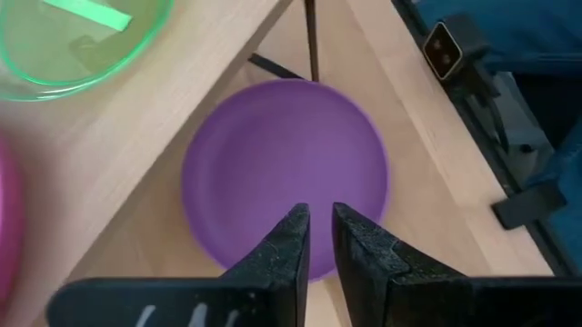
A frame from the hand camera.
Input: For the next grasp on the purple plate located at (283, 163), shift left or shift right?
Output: left
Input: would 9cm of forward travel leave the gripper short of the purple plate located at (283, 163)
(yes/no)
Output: Yes.
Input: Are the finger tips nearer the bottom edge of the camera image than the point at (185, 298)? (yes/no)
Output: No.
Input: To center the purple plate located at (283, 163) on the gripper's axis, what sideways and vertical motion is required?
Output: Left by 2.1cm; down by 4.2cm.
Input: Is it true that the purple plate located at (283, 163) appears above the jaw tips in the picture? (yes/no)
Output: Yes.
